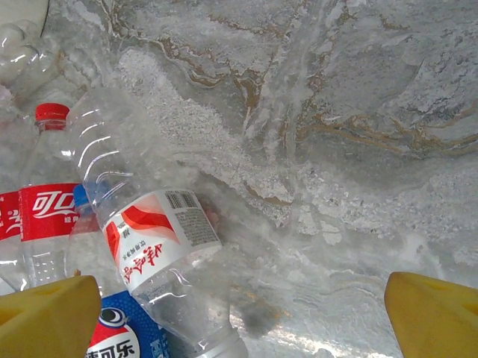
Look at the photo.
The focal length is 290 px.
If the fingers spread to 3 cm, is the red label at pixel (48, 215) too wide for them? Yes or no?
Yes
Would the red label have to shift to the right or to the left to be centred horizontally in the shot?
right
